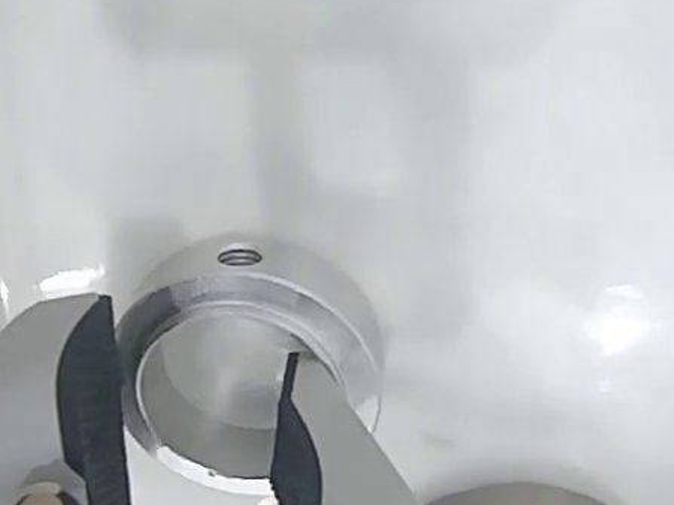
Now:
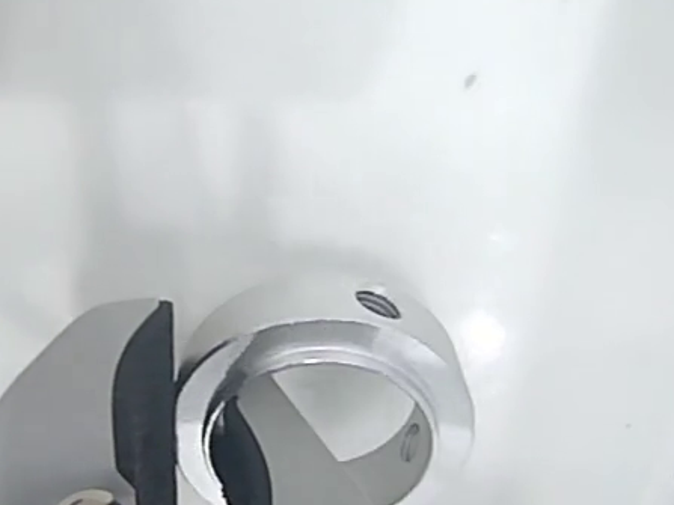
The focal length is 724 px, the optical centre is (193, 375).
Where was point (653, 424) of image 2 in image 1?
out of view
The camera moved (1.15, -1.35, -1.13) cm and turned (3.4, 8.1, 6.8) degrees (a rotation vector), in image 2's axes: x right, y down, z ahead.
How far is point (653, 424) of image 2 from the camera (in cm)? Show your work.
Same point in image 1: out of view, so can't triangulate
Depth: about 14.2 cm
